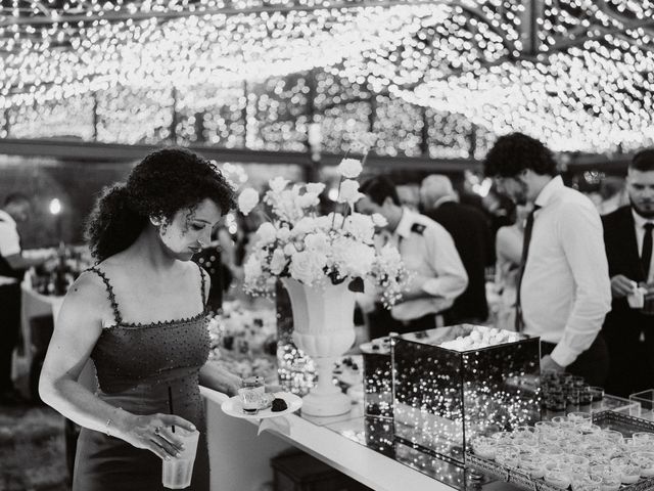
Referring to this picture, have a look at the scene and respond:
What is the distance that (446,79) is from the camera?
7.26 meters

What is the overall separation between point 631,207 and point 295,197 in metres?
1.83

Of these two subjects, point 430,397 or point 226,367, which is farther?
point 226,367

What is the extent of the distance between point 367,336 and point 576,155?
1237cm

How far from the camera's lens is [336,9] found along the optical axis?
184 inches

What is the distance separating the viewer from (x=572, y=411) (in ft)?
6.99

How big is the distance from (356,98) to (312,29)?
6970 millimetres

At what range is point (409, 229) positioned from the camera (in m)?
3.98

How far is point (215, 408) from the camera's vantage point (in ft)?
9.26

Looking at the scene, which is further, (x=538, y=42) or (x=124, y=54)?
(x=124, y=54)

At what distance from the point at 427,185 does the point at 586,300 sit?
11.6 ft

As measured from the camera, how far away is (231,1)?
14.3 ft

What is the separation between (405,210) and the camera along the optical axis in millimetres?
4094

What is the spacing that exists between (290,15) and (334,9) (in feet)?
1.07

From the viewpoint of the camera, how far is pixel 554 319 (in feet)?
9.09

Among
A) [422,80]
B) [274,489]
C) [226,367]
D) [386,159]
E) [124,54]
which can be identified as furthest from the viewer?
[386,159]

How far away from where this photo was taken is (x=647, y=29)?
5270 mm

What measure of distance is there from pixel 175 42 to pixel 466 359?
3.92 metres

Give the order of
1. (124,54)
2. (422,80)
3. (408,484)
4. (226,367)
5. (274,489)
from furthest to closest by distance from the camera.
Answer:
(422,80) > (124,54) > (226,367) > (274,489) > (408,484)

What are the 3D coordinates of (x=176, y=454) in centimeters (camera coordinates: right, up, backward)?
(-35, -49, -152)

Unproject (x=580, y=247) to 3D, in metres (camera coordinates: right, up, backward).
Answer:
(1.00, -0.01, -2.56)

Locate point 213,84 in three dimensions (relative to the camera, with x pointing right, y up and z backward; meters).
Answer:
(-1.77, 2.50, -10.10)

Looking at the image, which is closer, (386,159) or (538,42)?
(538,42)
